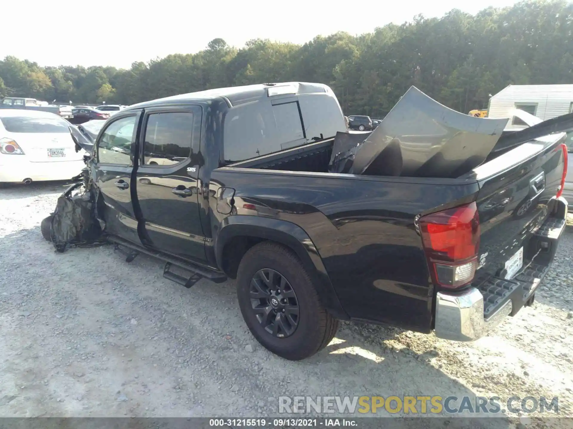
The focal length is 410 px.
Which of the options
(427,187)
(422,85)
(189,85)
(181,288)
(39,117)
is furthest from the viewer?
(189,85)

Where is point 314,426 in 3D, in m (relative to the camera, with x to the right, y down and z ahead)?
(0.17, 1.29, 2.49)

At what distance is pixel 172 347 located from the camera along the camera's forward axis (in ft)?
10.8

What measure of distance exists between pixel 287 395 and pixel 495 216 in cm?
173

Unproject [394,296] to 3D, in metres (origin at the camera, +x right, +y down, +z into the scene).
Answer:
(0.62, 0.48, 2.36)

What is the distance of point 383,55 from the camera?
2044 inches

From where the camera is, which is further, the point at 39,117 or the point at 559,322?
the point at 39,117

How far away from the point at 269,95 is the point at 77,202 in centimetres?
303

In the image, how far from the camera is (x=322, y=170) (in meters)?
4.12

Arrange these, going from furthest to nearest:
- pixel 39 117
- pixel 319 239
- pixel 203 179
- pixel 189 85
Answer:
pixel 189 85 > pixel 39 117 > pixel 203 179 > pixel 319 239

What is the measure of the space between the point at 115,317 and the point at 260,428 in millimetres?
1944

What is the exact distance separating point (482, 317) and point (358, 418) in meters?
0.99

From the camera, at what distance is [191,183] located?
341cm

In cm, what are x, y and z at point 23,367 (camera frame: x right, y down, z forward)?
(-196, 114, 304)

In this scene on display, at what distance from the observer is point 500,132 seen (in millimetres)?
2148

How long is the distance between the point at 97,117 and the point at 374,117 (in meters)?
31.6

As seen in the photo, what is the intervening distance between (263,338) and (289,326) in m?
0.30

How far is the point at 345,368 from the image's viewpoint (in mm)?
2975

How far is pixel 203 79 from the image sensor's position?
262 ft

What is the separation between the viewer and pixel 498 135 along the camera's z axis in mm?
2158

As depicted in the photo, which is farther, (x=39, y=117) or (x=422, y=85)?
(x=422, y=85)

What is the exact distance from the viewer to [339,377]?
9.46 feet

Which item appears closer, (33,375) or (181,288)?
(33,375)
